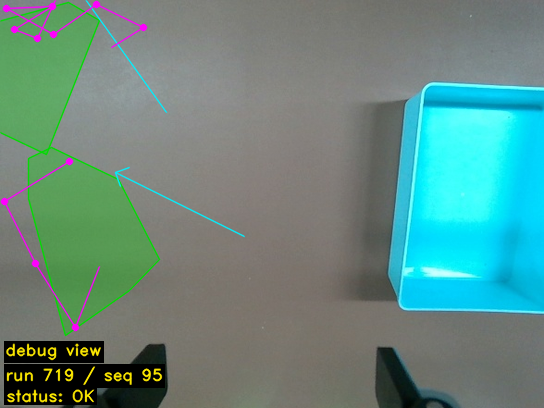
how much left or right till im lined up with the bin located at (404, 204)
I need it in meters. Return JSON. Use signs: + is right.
{"right_m": 0.179}
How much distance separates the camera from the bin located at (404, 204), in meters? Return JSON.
{"result_m": 0.553}
